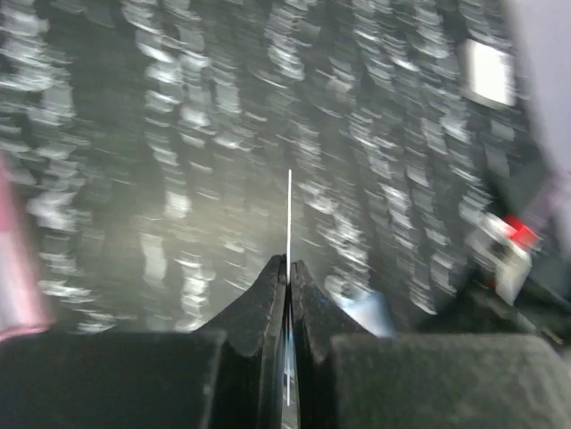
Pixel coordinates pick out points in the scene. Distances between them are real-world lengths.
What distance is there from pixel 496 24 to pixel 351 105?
1.371ft

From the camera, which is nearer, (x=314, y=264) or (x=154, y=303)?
(x=154, y=303)

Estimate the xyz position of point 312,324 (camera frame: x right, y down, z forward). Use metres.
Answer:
(0.006, 0.023, 0.081)

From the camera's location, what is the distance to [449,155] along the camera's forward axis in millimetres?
696

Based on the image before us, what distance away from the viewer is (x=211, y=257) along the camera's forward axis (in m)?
0.465

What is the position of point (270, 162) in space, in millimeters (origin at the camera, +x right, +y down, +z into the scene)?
(-19, -71, 524)

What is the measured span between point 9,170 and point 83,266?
0.119m

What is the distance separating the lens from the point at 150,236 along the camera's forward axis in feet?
1.433

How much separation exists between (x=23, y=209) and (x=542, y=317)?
0.526 metres

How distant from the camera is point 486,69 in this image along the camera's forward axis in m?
0.734

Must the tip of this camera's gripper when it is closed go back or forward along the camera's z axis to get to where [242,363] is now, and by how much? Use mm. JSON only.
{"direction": "back", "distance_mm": 106}

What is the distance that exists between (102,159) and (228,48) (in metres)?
0.228

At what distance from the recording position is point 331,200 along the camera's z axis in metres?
0.560

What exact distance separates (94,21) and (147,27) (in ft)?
0.195

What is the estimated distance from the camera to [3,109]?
392mm

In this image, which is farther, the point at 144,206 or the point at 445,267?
the point at 445,267

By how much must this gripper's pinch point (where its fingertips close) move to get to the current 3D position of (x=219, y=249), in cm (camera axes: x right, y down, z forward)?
(-8.0, 2.4, 32.3)

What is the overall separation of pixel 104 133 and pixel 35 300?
188 millimetres

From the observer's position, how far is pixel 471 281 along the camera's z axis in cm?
41.8

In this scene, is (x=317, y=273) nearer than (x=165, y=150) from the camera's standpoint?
No

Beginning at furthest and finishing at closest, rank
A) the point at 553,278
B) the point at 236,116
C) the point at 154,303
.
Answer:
the point at 236,116, the point at 154,303, the point at 553,278

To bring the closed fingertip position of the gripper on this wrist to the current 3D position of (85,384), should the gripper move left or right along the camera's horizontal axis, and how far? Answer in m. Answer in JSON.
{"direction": "left", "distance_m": 0.017}

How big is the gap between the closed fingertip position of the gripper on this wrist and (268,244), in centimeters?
35.5

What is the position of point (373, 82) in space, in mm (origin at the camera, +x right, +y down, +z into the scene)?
(147, -219, 639)

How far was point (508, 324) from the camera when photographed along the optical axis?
0.383 meters

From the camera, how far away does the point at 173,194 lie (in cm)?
45.7

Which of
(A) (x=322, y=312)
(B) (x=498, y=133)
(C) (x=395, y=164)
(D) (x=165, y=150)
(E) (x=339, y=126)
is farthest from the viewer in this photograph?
(B) (x=498, y=133)
